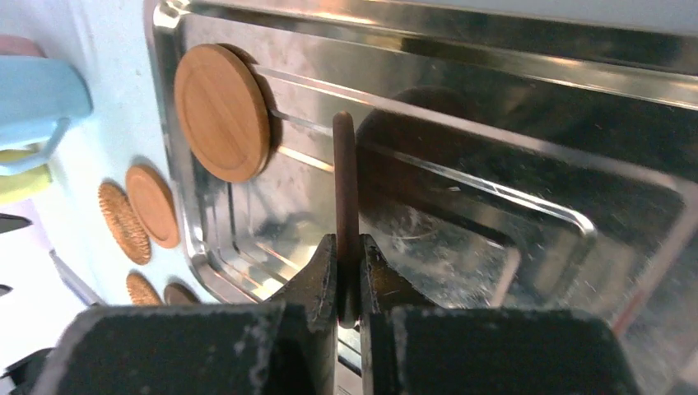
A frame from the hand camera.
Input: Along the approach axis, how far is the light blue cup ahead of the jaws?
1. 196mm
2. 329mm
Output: 1. 196mm
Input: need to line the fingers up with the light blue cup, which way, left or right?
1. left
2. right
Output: 1. left
